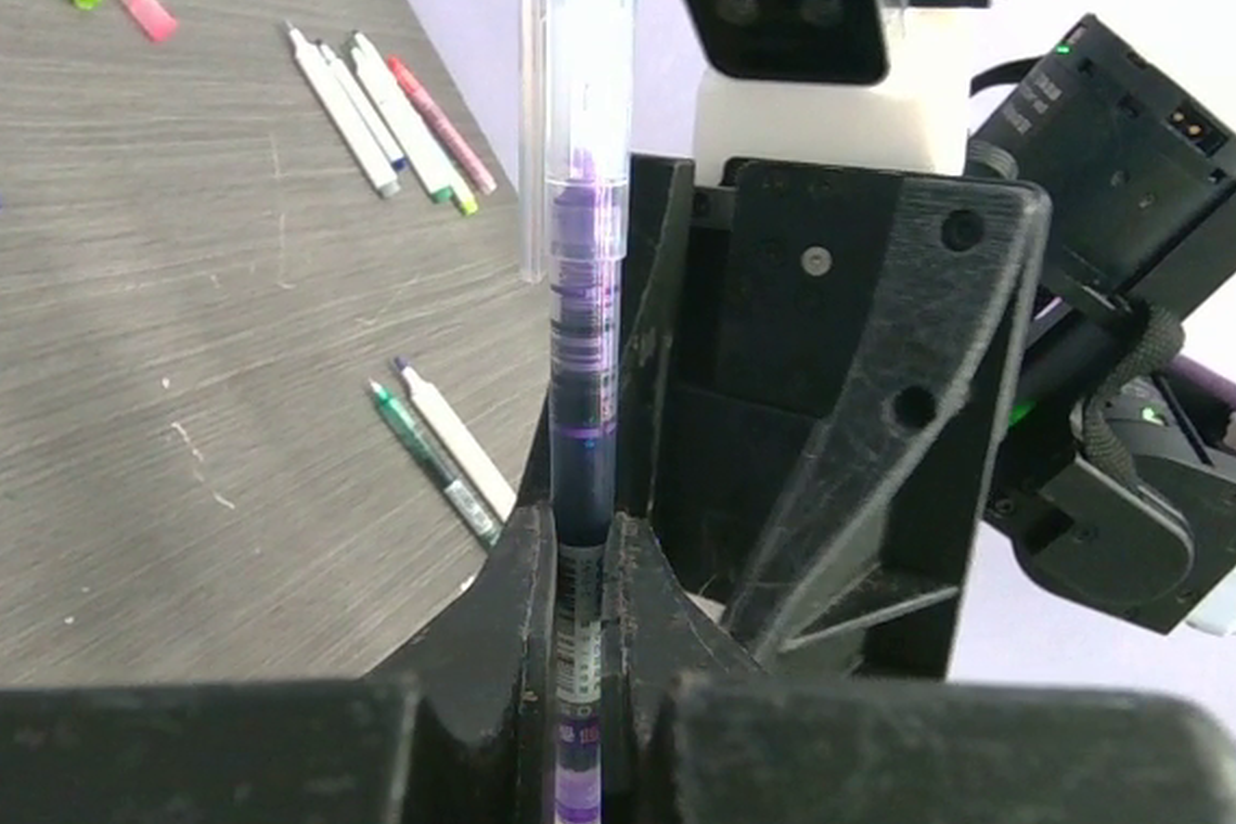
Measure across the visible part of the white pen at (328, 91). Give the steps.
True size ≈ 11.1 cm
Opposite edges: (287, 25), (393, 194)
Apparent size = √((393 − 287)² + (194 − 25)²) = 199 px
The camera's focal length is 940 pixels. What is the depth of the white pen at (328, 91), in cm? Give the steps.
Distance from the camera = focal length × true size / apparent size = 940 × 11.1 / 199 = 52.4 cm
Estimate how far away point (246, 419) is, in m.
0.381
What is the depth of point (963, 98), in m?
0.182
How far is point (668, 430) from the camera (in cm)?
20.8
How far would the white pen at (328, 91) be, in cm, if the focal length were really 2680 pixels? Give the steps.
Distance from the camera = focal length × true size / apparent size = 2680 × 11.1 / 199 = 149.5 cm
